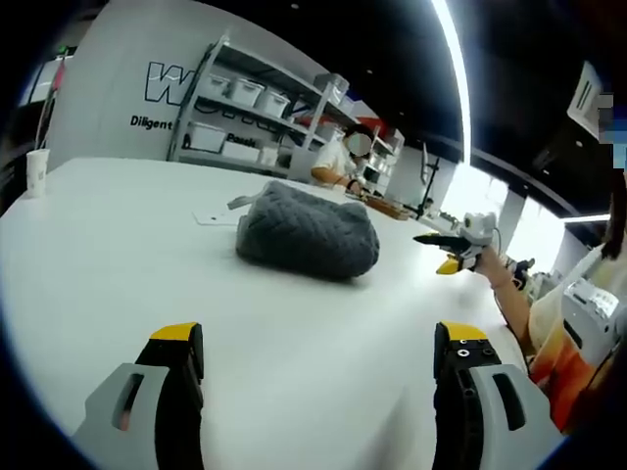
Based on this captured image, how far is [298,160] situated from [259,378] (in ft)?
5.936

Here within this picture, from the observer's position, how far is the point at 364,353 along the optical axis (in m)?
0.167

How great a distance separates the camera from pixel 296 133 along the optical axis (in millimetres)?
2756

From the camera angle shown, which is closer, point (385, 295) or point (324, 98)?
point (385, 295)

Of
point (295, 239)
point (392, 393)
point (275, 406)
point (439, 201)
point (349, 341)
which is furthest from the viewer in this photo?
point (439, 201)

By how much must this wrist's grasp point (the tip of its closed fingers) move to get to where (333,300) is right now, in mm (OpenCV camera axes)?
(21, 28, 114)

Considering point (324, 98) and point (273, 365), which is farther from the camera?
point (324, 98)

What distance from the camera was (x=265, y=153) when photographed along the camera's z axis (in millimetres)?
2389

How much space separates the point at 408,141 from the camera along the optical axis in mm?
5183

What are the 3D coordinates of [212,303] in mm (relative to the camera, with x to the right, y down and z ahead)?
(-95, 61, 162)

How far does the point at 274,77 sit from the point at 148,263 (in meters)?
2.702

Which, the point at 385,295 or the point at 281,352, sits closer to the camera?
the point at 281,352

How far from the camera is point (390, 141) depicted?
4.689m

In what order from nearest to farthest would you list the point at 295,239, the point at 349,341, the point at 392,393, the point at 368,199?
the point at 392,393 < the point at 349,341 < the point at 295,239 < the point at 368,199

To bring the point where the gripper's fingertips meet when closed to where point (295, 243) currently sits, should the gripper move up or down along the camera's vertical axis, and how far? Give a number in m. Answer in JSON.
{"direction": "up", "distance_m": 0.040}

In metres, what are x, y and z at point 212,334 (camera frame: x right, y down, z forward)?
(-0.081, 0.077, 0.131)

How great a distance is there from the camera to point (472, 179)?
4.251m

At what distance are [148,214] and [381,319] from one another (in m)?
0.368

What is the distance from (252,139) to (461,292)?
2.870m

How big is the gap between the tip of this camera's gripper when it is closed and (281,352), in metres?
0.053

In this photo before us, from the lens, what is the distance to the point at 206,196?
422mm

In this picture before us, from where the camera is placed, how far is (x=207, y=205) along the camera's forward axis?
0.378 metres

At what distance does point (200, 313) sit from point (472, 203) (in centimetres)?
590.8

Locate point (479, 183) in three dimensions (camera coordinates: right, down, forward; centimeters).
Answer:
(424.0, -133.3, 410.0)

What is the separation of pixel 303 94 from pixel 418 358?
3.091 meters

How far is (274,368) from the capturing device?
126 mm

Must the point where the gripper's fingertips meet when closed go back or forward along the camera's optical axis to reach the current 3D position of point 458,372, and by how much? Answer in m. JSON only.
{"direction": "back", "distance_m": 0.068}
